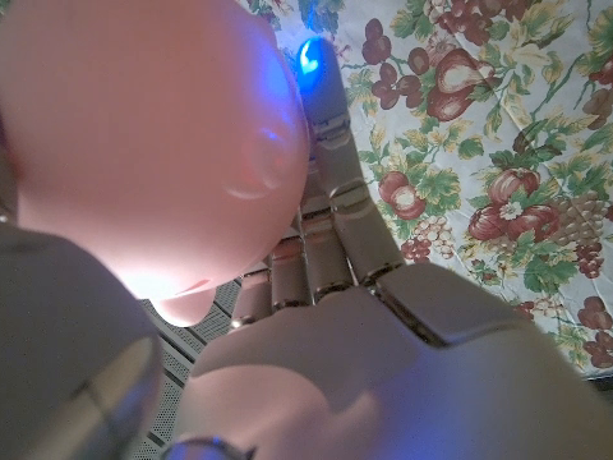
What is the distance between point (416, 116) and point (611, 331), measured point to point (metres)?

approx 0.512 m

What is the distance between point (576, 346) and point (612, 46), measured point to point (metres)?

approx 0.485 m

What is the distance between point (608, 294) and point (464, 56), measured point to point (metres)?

approx 0.457 m

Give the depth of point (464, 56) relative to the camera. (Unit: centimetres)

44.0 cm, roughly.

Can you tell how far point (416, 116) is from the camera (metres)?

It's about 0.487 m away.

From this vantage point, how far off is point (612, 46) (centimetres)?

Approximately 41.0 cm.

